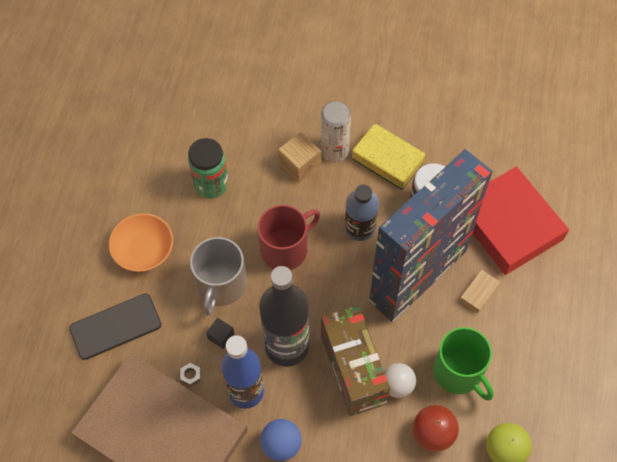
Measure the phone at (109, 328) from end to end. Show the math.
Actual size ≈ 14.7 cm
Edges: (75, 343), (155, 309)
Size in the image = sqrt((155 - 75)^2 + (343 - 309)^2) = 87 px
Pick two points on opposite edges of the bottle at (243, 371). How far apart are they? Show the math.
Actual size ≈ 5.7 cm
Edges: (224, 376), (260, 367)
Size in the image = sqrt((260 - 224)^2 + (376 - 367)^2) = 37 px
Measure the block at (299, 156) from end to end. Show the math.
Actual size ≈ 7.2 cm
Edges: (286, 143), (313, 170)
Size in the image = sqrt((313 - 286)^2 + (170 - 143)^2) = 38 px
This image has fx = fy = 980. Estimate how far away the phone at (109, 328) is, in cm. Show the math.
Distance = focal length * actual size / size in the image = 980 * 14.7 / 87 = 165.6 cm
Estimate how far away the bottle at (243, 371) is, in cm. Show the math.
Distance = focal length * actual size / size in the image = 980 * 5.7 / 37 = 151.0 cm
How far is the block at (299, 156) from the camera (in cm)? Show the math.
Distance = focal length * actual size / size in the image = 980 * 7.2 / 38 = 185.7 cm
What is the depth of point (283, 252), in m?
1.677
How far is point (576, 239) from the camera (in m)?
1.770
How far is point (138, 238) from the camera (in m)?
1.772
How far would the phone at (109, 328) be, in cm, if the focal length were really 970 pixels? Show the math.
Distance = focal length * actual size / size in the image = 970 * 14.7 / 87 = 163.9 cm
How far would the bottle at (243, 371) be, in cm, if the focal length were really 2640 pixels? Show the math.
Distance = focal length * actual size / size in the image = 2640 * 5.7 / 37 = 406.7 cm
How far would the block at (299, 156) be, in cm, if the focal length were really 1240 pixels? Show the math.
Distance = focal length * actual size / size in the image = 1240 * 7.2 / 38 = 234.9 cm
